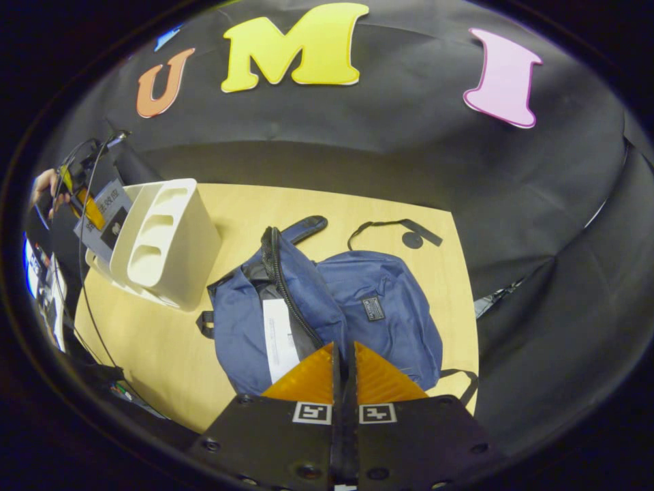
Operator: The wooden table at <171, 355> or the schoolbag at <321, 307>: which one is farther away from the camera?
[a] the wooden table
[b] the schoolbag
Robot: [a] the wooden table
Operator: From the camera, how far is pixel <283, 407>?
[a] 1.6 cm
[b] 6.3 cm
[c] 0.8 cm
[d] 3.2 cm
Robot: [b] 6.3 cm
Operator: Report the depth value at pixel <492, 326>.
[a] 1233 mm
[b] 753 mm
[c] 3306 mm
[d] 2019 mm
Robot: [b] 753 mm
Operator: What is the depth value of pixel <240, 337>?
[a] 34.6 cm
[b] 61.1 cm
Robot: [a] 34.6 cm
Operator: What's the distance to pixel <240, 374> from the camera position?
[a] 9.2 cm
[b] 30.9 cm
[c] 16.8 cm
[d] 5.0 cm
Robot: [b] 30.9 cm
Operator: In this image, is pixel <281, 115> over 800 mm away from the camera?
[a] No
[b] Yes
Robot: [a] No
